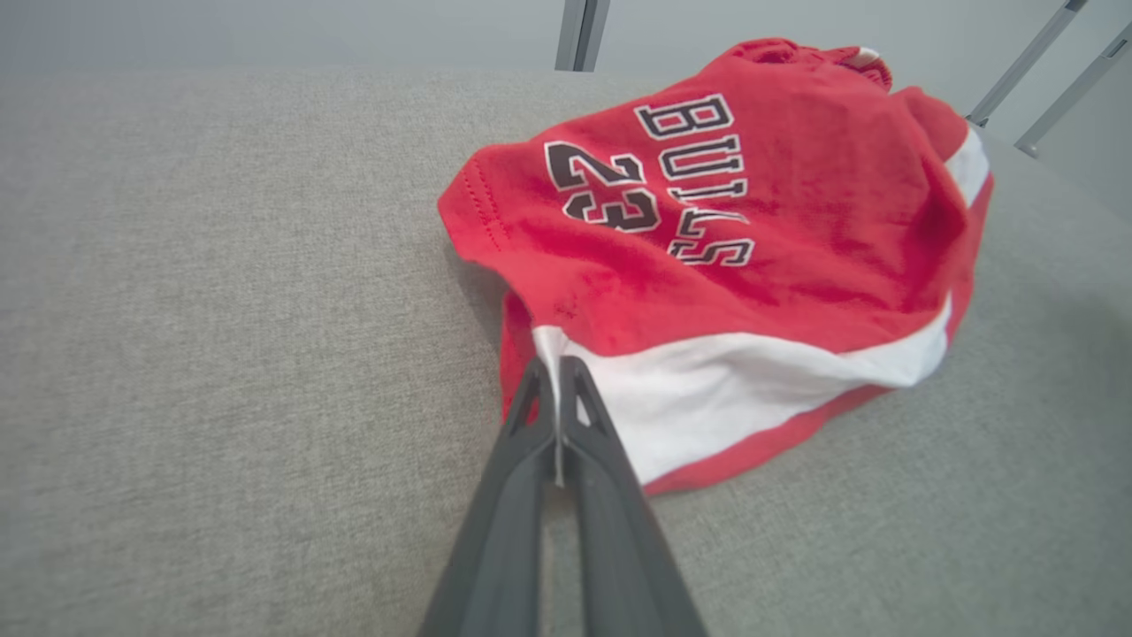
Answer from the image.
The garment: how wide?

The true width of the garment is 12.2 cm.

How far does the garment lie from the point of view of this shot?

The estimated depth of the garment from the camera is 14.0 cm.

